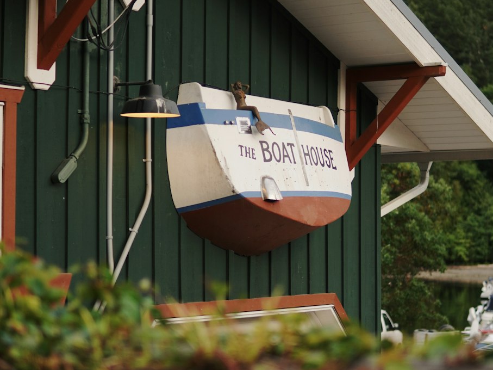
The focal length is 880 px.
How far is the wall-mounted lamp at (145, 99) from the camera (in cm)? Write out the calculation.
Edges: (119, 115), (178, 109)
Physical size ≈ 32.5 cm
Apparent size = sqrt((178 - 119)^2 + (115 - 109)^2) = 59 px
Distance = focal length * physical size / apparent size = 880 * 32.5 / 59 = 484.7 cm
